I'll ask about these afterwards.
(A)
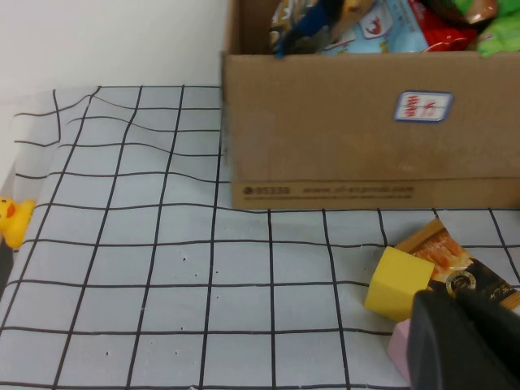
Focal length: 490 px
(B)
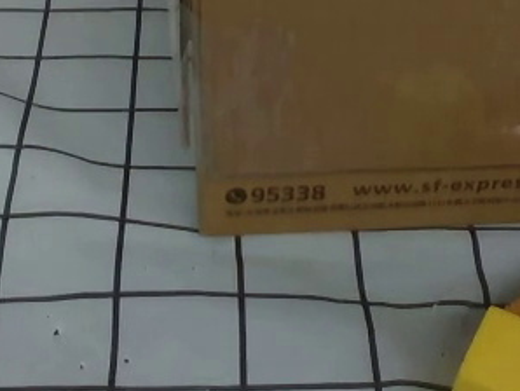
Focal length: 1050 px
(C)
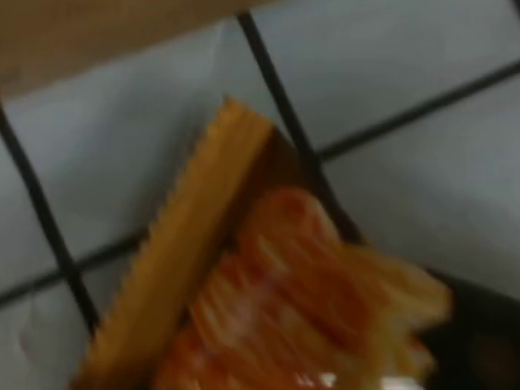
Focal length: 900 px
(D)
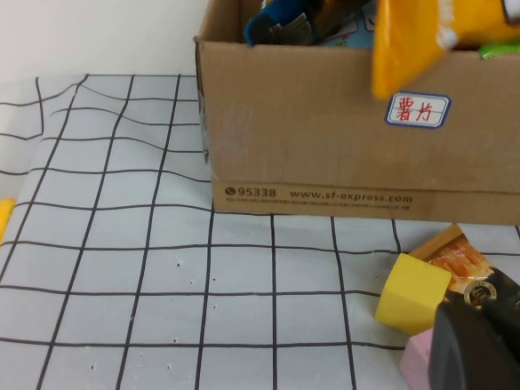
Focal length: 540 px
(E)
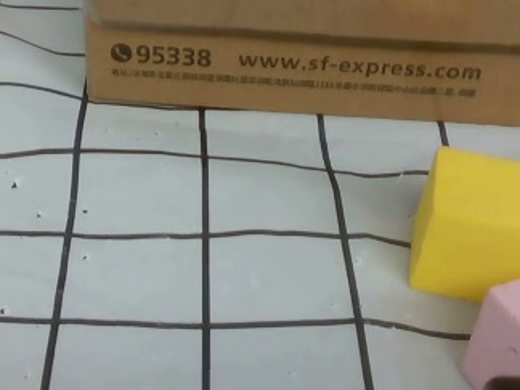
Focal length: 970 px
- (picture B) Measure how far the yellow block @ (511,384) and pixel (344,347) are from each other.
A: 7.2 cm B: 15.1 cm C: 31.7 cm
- A
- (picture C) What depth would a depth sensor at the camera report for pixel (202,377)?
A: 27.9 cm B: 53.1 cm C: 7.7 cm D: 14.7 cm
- D
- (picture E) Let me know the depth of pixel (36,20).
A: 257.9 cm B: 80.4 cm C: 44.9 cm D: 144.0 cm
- C
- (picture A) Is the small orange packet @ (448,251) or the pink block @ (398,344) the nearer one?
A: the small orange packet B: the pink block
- B
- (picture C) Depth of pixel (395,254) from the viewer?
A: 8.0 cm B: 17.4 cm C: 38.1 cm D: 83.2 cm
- B
